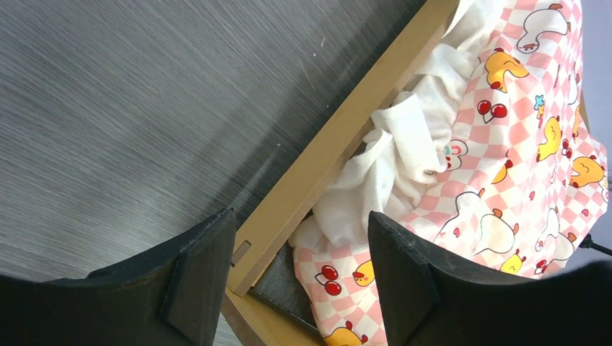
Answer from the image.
If you measured from the camera, would the spot at (229, 238) or the spot at (30, 138) be closer?
(A) the spot at (30, 138)
(B) the spot at (229, 238)
Answer: (B) the spot at (229, 238)
Which is nearer in depth, the spot at (406, 15) or the spot at (506, 226)?
(A) the spot at (506, 226)
(B) the spot at (406, 15)
Answer: (A) the spot at (506, 226)
Depth estimate for the spot at (593, 108), please.
(A) 47.3 inches
(B) 26.2 inches
Answer: (B) 26.2 inches
Checking: how far is the spot at (68, 71) from my camera right now?
(A) 5.7 inches
(B) 8.7 inches
Answer: (B) 8.7 inches
